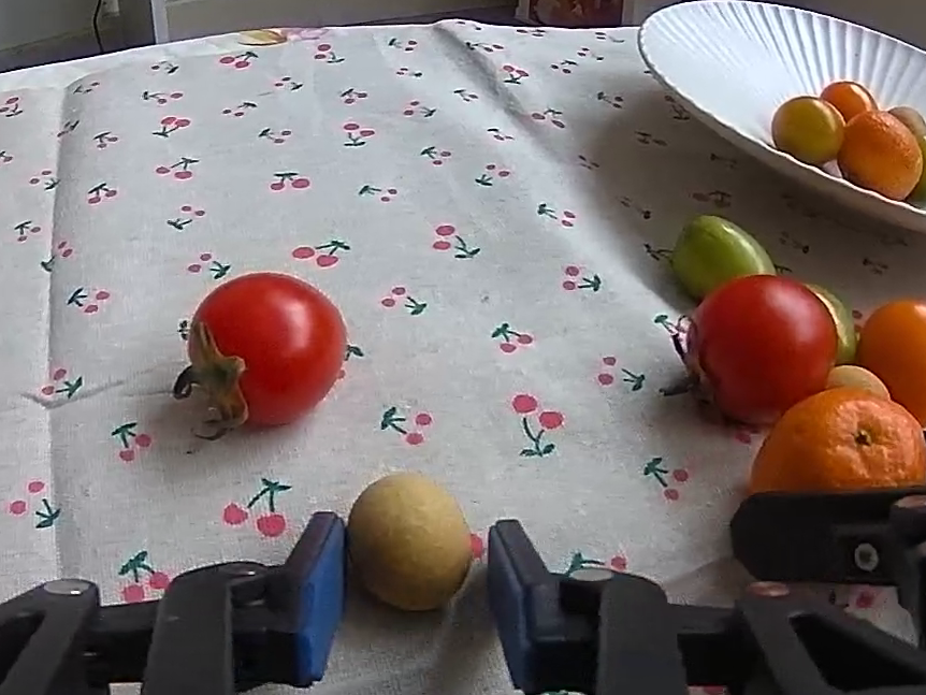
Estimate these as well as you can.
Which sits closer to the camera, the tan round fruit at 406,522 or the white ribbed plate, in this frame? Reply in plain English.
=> That's the tan round fruit.
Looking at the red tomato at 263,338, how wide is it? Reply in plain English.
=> I'd put it at 37 millimetres.
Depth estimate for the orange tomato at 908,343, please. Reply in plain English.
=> Estimated at 193 millimetres.
